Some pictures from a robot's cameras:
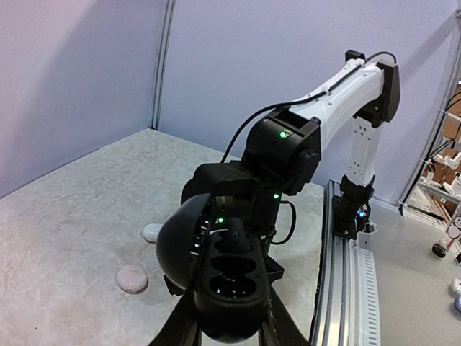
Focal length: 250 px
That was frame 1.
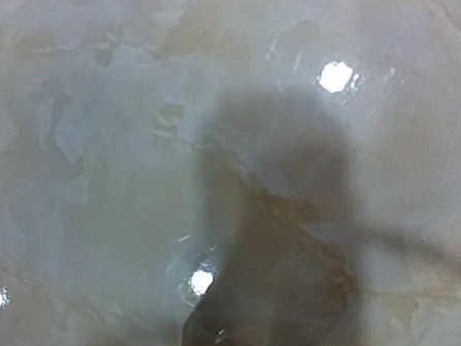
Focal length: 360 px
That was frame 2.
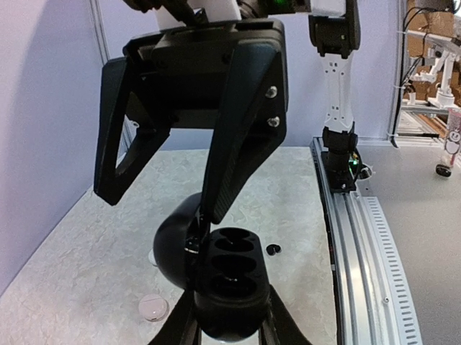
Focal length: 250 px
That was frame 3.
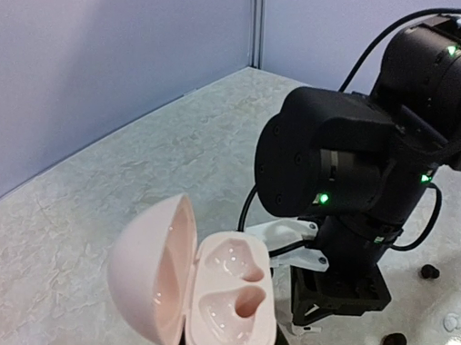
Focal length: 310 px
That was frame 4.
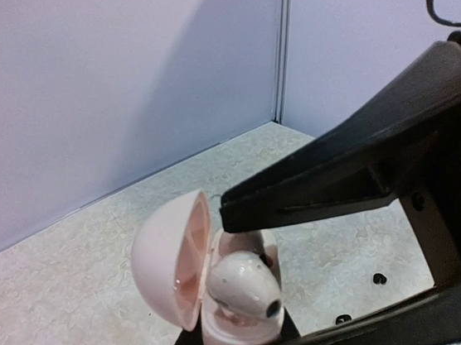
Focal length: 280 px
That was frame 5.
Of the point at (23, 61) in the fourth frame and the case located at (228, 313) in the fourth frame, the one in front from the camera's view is the case located at (228, 313) in the fourth frame.
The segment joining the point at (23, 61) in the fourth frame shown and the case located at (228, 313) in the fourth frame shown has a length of 509 mm.
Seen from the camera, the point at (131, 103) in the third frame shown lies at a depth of 132 mm.
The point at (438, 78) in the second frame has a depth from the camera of 75 mm.
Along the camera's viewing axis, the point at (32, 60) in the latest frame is 430 mm out.
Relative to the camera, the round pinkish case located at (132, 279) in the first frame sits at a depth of 340 mm.
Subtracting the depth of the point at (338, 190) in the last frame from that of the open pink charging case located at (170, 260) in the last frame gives -27 mm.
